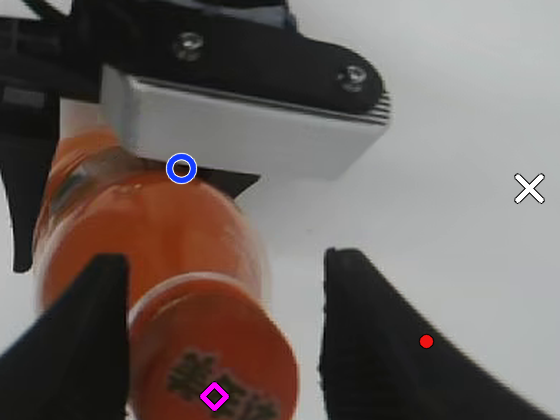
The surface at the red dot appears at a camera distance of 9.1 cm.
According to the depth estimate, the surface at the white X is 44.6 cm from the camera.
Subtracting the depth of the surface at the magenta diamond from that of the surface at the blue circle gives 7.0 cm.
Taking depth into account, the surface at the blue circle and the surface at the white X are 31.1 cm apart.
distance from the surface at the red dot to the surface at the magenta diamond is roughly 4.6 cm
